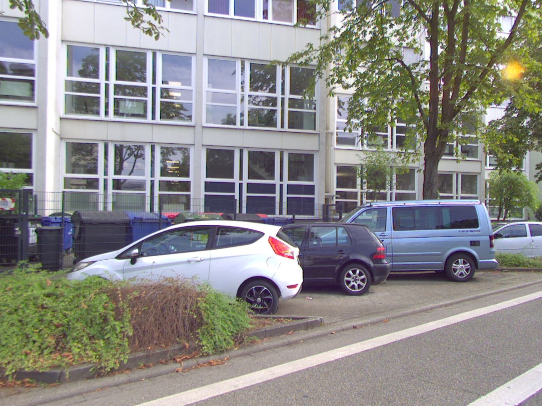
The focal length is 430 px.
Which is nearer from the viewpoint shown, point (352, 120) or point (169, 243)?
point (169, 243)

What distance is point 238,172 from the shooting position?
2282 cm

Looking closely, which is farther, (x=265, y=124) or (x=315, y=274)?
(x=265, y=124)

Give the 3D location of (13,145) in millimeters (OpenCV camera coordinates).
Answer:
(-11614, -2505, 19469)

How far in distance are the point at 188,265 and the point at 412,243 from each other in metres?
6.14

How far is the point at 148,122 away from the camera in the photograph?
17.5 m

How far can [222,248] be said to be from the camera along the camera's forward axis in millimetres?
6552

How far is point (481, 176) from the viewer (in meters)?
27.4

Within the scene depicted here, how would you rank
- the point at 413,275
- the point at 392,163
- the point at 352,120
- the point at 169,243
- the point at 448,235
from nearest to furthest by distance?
the point at 169,243 < the point at 448,235 < the point at 413,275 < the point at 352,120 < the point at 392,163

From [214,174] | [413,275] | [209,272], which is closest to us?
[209,272]

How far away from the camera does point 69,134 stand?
16893 millimetres

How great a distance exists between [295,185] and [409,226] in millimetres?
8859

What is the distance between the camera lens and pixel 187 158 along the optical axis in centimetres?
1995

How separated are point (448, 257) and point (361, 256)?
10.4ft

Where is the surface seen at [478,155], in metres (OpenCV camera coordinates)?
(13.42, -2.99, 27.64)

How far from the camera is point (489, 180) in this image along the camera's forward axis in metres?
31.8

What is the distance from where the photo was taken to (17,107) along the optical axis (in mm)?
14963

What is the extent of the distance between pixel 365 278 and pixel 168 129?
466 inches

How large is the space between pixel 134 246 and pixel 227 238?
1.62 meters

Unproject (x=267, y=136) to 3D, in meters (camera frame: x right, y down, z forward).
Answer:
(-0.12, -2.78, 18.63)

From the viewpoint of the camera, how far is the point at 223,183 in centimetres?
1827

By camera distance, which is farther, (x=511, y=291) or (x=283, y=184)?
(x=283, y=184)

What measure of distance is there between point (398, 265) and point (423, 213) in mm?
1366
